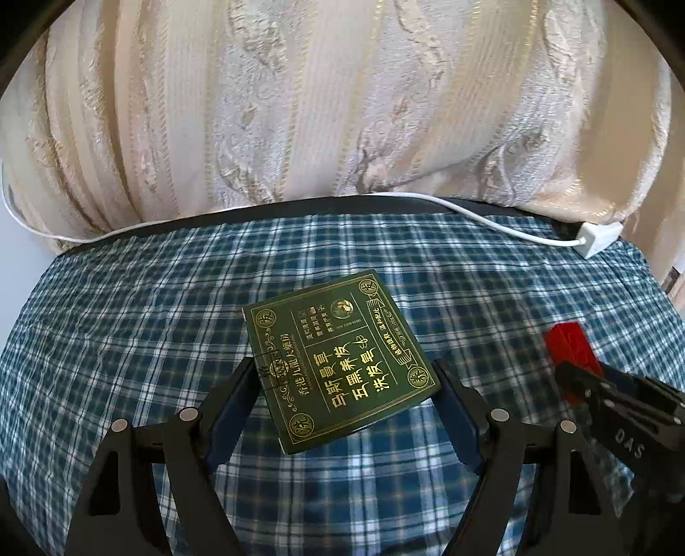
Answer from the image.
<question>Estimate the distance that separates the cream brocade curtain at (321, 107) and the surface at (492, 336). Use a full sentence.</question>
<answer>The cream brocade curtain at (321, 107) and the surface at (492, 336) are 10.9 inches apart.</answer>
<question>Give me the direct distance from the blue plaid cloth at (129, 325) to the flat green box at (341, 364). Use a full sentence.</question>
<answer>The distance from the blue plaid cloth at (129, 325) to the flat green box at (341, 364) is 8.6 inches.</answer>
<question>How much distance separates the camera from the flat green box at (341, 364)? Use a full sentence.</question>
<answer>From the lens, the flat green box at (341, 364) is about 3.9 inches away.</answer>
<question>Depth reading at the surface at (335, 205)? Use a full sentence.</question>
<answer>Measured from the camera, the surface at (335, 205) is 12.3 inches away.</answer>
<question>What's the camera's distance to the cream brocade curtain at (321, 107)? Use a full sentence.</question>
<answer>Along the camera's viewing axis, the cream brocade curtain at (321, 107) is 9.3 inches out.</answer>
<question>does the surface at (451, 107) sit closer to the lens than the surface at (492, 336) does
True or false?</question>
<answer>false</answer>
<question>Say which is nearer to the lens: the surface at (465, 297) or the surface at (146, 394). Use a full sentence.</question>
<answer>Of the surface at (465, 297) and the surface at (146, 394), the shallower in depth is the surface at (146, 394).</answer>
<question>Tell me the distance between the surface at (451, 107) and the surface at (485, 113). Use a full sentence.</question>
<answer>Going straight from the surface at (451, 107) to the surface at (485, 113) covers 1.5 inches.</answer>
